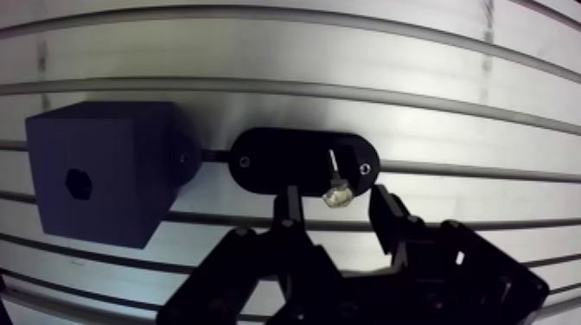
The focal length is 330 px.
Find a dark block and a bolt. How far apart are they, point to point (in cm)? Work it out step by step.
Dark block: pixel (112, 138), depth ≈ 15.4 cm
Bolt: pixel (335, 192), depth ≈ 18.3 cm
Difference across the image ≈ 11.9 cm
Depth difference = 18.3 - 15.4 = 2.9 cm
Total distance = √(difference across the image² + depth difference²) = √(11.9² + 2.9²) = 12.2 cm
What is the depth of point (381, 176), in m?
0.237
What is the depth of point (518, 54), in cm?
21.1
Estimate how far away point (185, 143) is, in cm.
21.7
